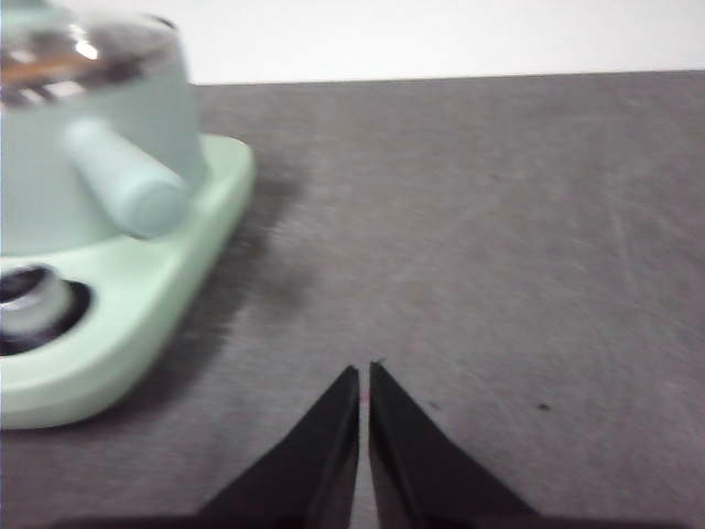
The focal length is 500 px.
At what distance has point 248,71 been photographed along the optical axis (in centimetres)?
69.0

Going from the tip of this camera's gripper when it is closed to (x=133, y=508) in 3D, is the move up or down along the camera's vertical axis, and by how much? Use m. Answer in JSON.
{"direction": "down", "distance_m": 0.074}

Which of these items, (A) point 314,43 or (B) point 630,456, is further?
(A) point 314,43

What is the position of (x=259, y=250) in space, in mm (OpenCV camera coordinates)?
(-75, -9, 363)

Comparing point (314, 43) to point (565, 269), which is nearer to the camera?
point (565, 269)

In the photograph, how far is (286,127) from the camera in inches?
21.97

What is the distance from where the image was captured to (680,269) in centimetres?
32.1

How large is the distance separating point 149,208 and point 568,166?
1.217 ft

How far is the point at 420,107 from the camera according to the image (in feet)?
1.929

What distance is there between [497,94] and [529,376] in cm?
45.0

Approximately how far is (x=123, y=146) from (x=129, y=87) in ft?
0.156

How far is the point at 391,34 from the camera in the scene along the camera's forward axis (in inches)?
25.41

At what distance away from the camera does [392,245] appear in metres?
0.360

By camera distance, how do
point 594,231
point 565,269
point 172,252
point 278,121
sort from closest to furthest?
point 172,252, point 565,269, point 594,231, point 278,121

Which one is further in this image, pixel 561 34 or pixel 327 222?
pixel 561 34

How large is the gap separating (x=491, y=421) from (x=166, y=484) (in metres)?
0.149

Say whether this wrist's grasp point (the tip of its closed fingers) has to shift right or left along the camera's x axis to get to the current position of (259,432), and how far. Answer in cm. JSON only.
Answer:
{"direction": "left", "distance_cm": 5.0}

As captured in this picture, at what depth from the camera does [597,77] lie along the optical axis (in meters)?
0.643

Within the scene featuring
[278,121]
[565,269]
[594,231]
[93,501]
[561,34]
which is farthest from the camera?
[561,34]

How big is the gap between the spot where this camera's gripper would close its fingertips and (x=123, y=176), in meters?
0.136

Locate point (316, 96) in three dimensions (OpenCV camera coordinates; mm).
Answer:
(-58, -214, 640)

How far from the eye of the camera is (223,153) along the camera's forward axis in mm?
367

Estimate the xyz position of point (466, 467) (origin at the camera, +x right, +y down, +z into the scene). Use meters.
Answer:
(0.016, 0.032, 0.077)

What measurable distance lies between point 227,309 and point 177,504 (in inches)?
4.88

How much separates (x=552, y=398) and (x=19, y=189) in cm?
28.3

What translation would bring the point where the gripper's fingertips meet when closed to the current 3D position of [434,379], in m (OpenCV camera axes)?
(0.037, 0.031, 0.136)

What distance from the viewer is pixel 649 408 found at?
9.38 inches
